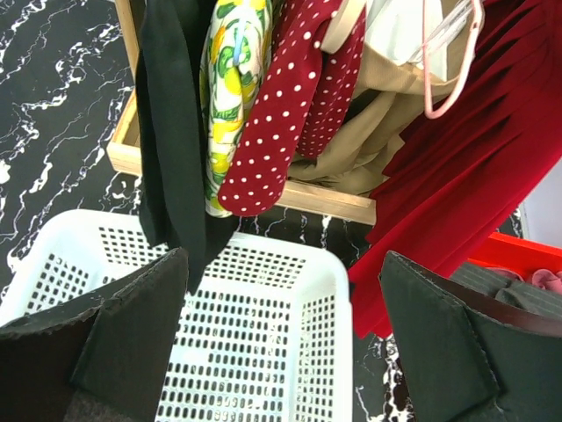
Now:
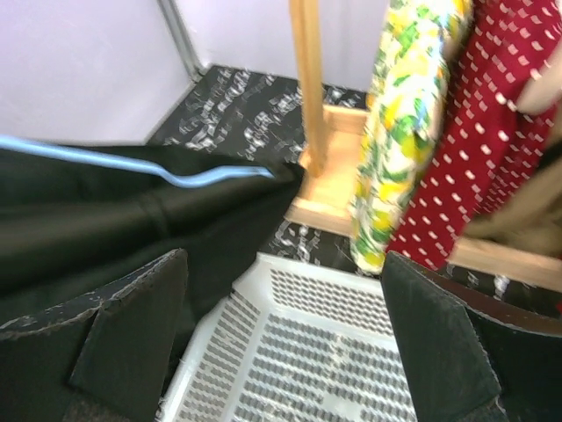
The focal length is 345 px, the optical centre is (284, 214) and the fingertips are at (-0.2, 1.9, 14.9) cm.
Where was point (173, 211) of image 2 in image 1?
out of view
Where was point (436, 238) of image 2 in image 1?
[262, 178]
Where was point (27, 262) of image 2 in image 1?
out of view
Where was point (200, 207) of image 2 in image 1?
out of view
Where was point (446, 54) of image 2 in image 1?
out of view
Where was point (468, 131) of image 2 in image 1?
[281, 67]
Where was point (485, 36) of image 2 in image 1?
out of view
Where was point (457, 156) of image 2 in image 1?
[274, 93]
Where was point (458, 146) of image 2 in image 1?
[274, 83]
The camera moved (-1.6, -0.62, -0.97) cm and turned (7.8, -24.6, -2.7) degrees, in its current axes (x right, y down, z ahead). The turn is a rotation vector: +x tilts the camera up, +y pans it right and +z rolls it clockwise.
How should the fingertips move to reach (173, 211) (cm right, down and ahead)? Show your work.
In image 1: out of view, so can't triangulate
Depth by eye ≈ 17.9 cm
Right of the camera = (x - centre x) · depth / focal length = (173 - 284) · 17.9 / 345 = -5.8 cm
Down from the camera = (y - centre y) · depth / focal length = (211 - 214) · 17.9 / 345 = -0.2 cm
From the fingertips = (right, down, depth) - fingertips = (-5.8, -0.2, 17.9) - (-0.2, 1.9, 14.9) = (-5.6, -2.1, 3.0) cm
Between the fingers? no
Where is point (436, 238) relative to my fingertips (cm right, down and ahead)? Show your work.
In image 1: (262, 178)
Lens distortion: small, but the parallax is too slight for a reliable depth
Depth by eye ≈ 24.2 cm
Right of the camera = (x - centre x) · depth / focal length = (436 - 284) · 24.2 / 345 = 10.7 cm
Down from the camera = (y - centre y) · depth / focal length = (238 - 214) · 24.2 / 345 = 1.7 cm
From the fingertips = (right, down, depth) - fingertips = (10.7, 1.7, 24.2) - (-0.2, 1.9, 14.9) = (10.9, -0.2, 9.3) cm
Between the fingers? no
